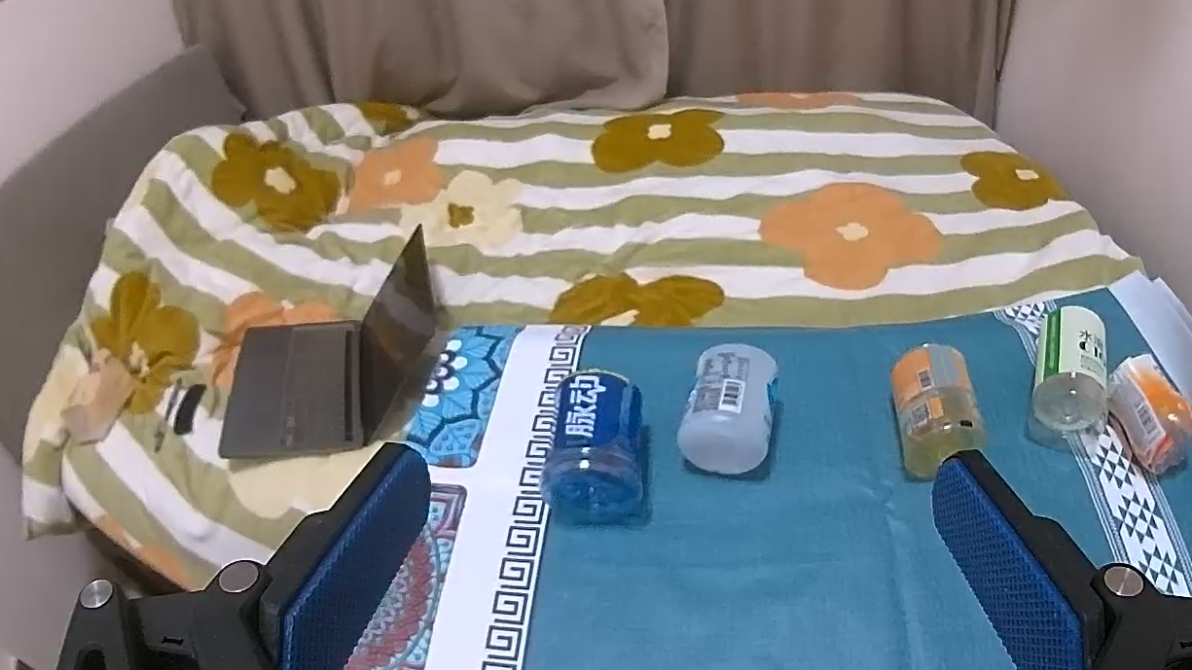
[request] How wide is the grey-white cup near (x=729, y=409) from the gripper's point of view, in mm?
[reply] I'd put it at 57mm.
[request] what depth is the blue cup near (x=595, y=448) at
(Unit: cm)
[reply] Somewhere near 34.7cm.
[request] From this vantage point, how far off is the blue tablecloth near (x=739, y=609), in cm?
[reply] Roughly 31.8cm.
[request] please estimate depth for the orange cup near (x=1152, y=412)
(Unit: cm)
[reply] It's 33.6cm away.
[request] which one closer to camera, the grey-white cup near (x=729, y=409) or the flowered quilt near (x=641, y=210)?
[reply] That would be the grey-white cup.
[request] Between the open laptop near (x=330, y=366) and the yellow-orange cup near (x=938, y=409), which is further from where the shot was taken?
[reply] My answer is the open laptop.
